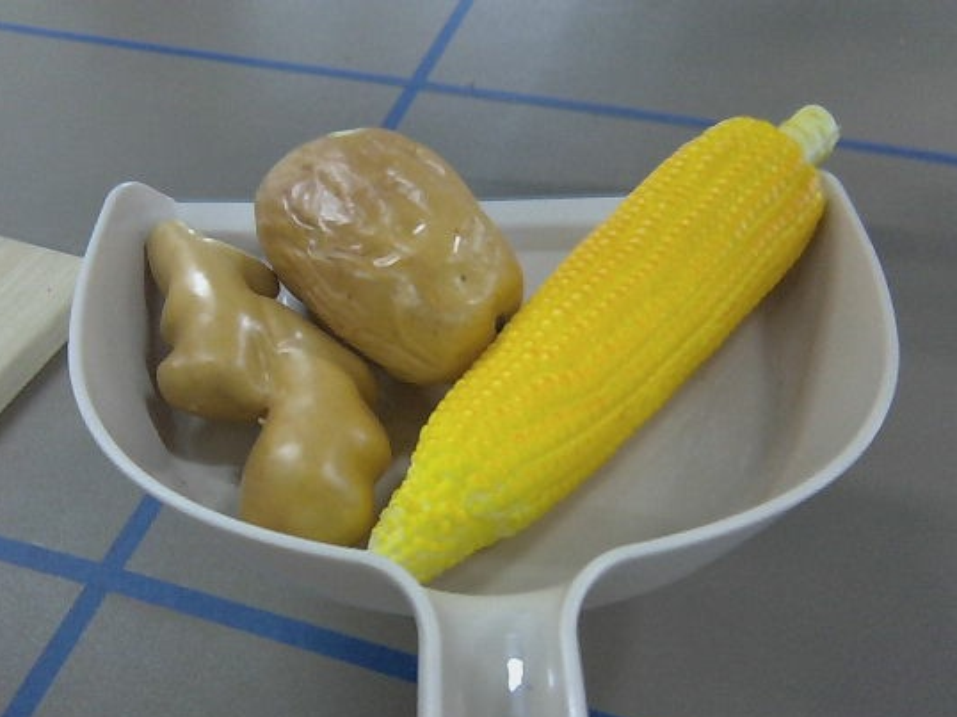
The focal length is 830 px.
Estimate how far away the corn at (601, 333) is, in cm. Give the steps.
True size ~ 4.6 cm
Edge pixels: (547, 281), (668, 397)
Size in the image = sqrt((668 - 547)**2 + (397 - 281)**2) = 168 px
Distance from the camera = focal length * true size / size in the image = 830 * 4.6 / 168 = 22.7 cm
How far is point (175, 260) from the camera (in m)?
0.23
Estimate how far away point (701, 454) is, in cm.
23.3
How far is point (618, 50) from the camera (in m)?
0.58
